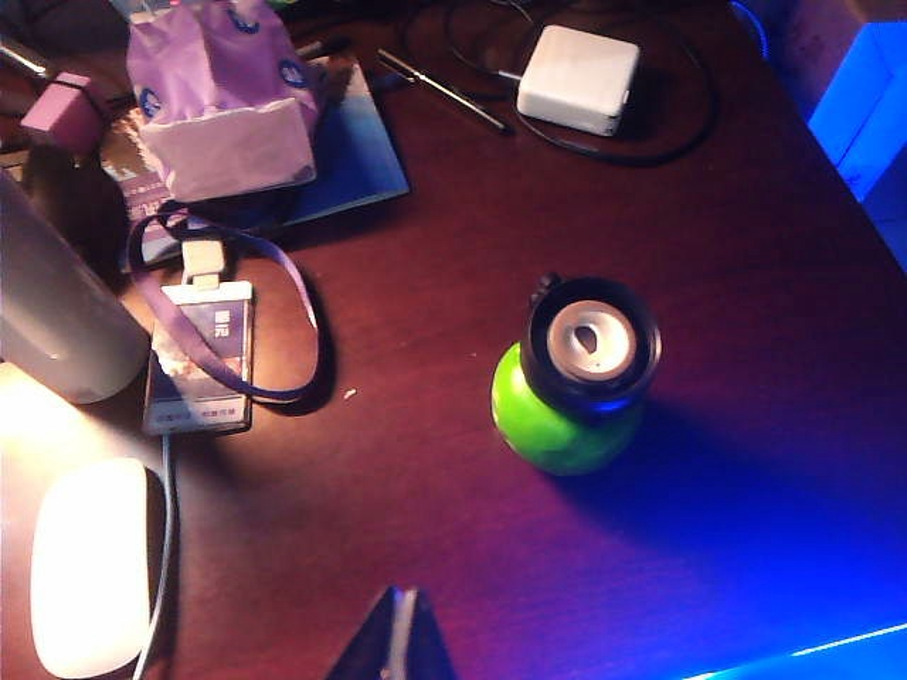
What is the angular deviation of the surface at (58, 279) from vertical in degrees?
0
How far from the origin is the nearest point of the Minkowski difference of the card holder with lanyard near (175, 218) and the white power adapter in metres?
0.208
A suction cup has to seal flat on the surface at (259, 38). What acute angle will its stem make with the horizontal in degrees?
56
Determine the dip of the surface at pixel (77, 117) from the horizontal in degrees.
75
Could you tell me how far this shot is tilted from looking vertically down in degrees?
28
